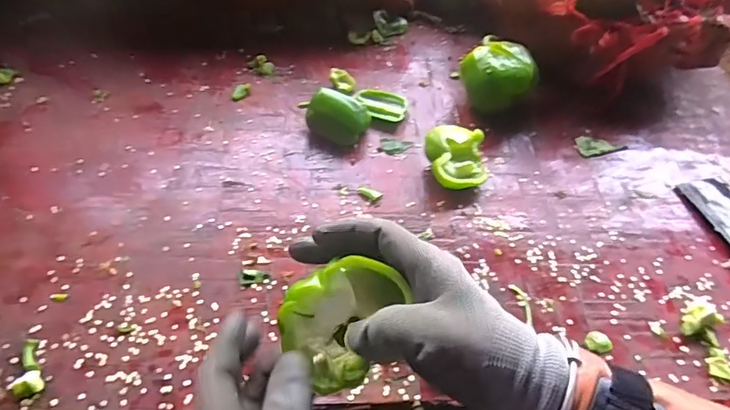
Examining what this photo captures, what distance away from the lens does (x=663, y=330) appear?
46.6 cm

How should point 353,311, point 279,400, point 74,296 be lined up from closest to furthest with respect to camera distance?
point 279,400 < point 353,311 < point 74,296

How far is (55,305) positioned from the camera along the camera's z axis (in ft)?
1.472

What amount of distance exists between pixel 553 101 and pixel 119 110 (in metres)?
0.560

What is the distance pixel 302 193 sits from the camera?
0.544m

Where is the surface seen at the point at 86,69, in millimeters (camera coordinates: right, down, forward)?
(-372, -181, 645)

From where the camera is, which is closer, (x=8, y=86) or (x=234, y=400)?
(x=234, y=400)

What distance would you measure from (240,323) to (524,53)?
482mm

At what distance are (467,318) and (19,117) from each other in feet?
1.974

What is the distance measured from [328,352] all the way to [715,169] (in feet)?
1.903

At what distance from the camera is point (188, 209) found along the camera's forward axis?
523 millimetres

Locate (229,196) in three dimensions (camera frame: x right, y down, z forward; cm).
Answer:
(-15.0, -1.0, 53.6)

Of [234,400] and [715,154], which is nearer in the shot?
[234,400]

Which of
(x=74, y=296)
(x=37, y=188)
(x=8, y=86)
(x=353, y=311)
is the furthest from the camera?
(x=8, y=86)

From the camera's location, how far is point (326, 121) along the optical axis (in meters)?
0.578

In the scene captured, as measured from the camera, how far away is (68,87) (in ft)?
2.036

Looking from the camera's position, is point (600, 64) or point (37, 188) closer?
point (37, 188)

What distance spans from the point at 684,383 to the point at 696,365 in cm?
2.3

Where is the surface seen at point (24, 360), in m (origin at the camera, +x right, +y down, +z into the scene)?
(-0.289, 0.132, 0.410)

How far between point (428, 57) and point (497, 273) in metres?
0.364

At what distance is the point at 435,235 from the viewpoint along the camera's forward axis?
52.3 cm

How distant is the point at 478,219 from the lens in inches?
21.06

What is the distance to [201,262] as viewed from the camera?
1.583 feet
